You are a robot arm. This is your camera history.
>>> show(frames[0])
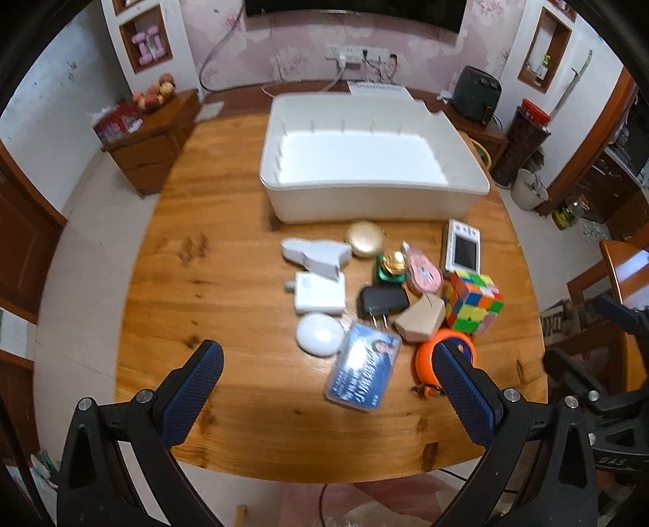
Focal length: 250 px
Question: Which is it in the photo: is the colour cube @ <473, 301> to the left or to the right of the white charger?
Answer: Right.

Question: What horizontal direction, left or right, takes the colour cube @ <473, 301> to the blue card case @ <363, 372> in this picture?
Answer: Left.

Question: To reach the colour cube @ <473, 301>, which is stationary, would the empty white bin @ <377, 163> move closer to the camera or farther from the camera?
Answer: Closer.

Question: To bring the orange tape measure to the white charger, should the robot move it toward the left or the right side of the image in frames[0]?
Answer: Left.

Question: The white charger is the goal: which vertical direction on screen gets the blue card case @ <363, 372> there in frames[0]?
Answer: Up.

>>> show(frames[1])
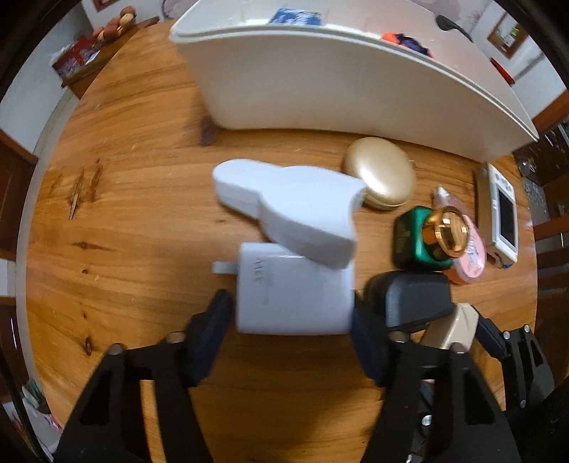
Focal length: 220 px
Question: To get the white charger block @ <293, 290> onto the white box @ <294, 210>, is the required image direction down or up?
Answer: Up.

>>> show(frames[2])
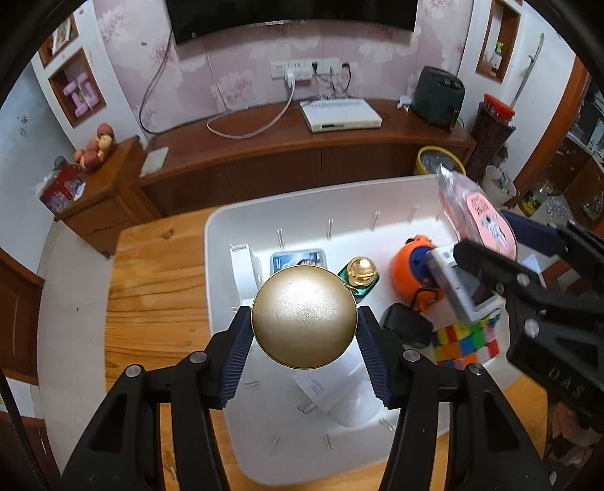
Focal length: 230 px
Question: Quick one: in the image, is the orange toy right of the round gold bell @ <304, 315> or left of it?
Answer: Right.

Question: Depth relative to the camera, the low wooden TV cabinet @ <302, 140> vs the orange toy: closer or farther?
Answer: Farther.

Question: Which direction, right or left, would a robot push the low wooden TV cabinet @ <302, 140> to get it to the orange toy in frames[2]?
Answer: Right.

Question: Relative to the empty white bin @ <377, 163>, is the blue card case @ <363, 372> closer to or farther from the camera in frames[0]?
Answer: Closer.

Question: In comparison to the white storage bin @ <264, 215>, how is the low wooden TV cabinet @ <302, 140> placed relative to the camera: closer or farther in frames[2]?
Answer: Farther.

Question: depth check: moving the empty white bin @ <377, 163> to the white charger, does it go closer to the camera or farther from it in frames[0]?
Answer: Closer.

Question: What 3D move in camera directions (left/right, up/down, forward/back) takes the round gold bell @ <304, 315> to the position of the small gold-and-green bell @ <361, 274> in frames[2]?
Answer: Right 55 mm / up 8 mm / forward 114 mm.

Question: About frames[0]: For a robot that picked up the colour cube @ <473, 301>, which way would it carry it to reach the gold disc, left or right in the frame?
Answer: Left.

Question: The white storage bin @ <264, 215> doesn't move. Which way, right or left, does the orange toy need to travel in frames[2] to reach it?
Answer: Left.

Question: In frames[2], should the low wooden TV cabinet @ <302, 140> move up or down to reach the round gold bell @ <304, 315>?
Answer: Down.

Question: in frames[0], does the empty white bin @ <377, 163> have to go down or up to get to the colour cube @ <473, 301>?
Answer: Down.

